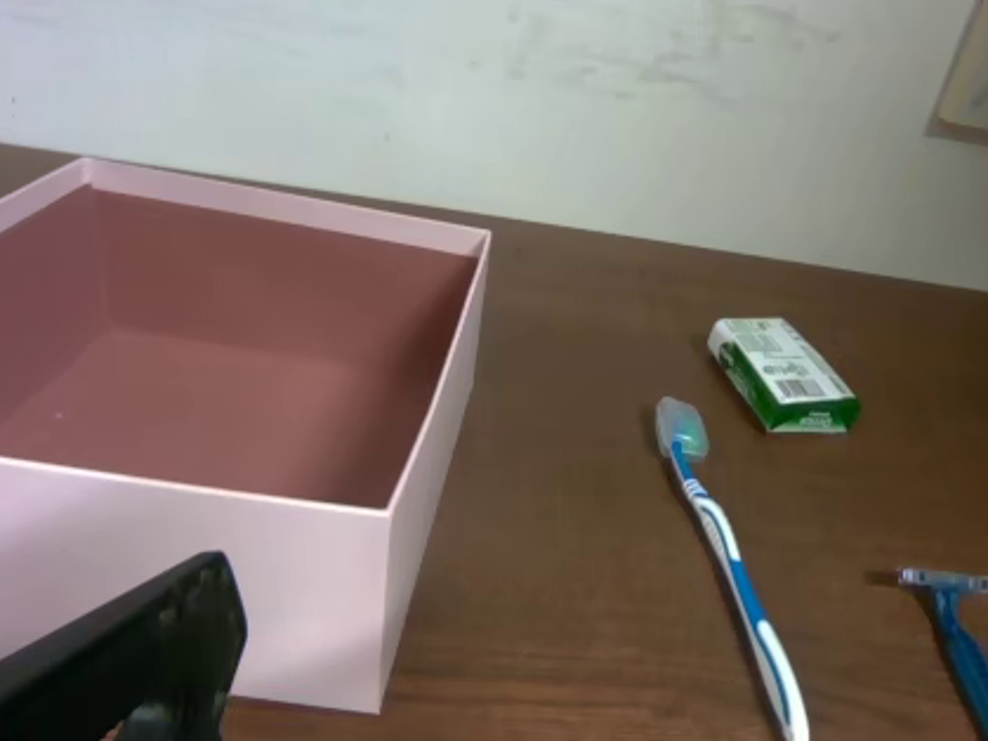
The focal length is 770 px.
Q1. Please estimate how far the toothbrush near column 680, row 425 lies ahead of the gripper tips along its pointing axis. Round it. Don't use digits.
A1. twenty-six centimetres

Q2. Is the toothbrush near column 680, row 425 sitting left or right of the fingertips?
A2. right

